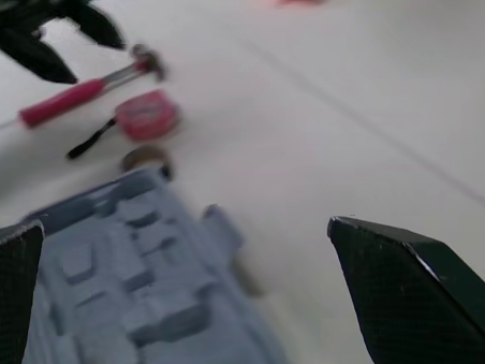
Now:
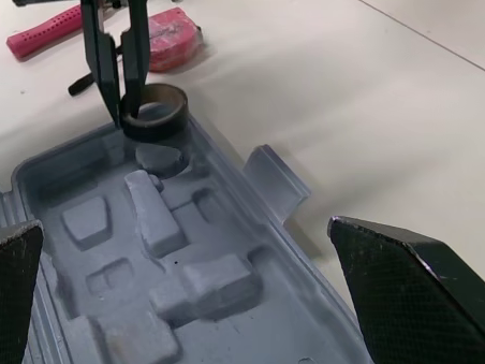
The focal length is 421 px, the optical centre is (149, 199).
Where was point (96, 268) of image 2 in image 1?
[81, 299]
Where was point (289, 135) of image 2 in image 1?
[242, 196]
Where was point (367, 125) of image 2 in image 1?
[304, 188]
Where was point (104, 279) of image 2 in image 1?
[87, 308]
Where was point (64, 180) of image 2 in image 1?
[60, 229]
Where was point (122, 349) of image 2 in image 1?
[98, 362]
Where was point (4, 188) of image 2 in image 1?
hidden
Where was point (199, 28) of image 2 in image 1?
[176, 106]
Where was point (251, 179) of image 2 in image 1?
[205, 231]
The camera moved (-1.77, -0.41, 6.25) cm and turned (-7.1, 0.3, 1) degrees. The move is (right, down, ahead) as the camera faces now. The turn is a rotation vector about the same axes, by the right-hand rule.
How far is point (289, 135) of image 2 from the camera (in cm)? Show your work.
Same point in image 1: (242, 196)
Lens distortion: small
Without the rotation = (242, 196) rotated by (7.1, -0.3, -1) degrees = (240, 142)
Disparity in x = 240 − 289 = -49 px
Pixels from centre = 240 − 149 = 91 px
Depth = (focal length × move right − pixels from centre × move ahead) ÷ disparity = (421 × (-1.77) − 91 × 6.25) ÷ (-49) = (-745.17 − 568.75) ÷ (-49) = -1313.92 ÷ (-49) = 26.8 cm
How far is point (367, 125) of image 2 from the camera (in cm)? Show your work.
Same point in image 1: (304, 188)
Lens distortion: small
Without the rotation = (304, 188) rotated by (7.1, -0.3, -1) degrees = (303, 133)
Disparity in x = 303 − 367 = -64 px
Pixels from centre = 303 − 149 = 154 px
Depth = (focal length × move right − pixels from centre × move ahead) ÷ disparity = (421 × (-1.77) − 154 × 6.25) ÷ (-64) = (-745.17 − 962.5) ÷ (-64) = -1707.67 ÷ (-64) = 26.7 cm
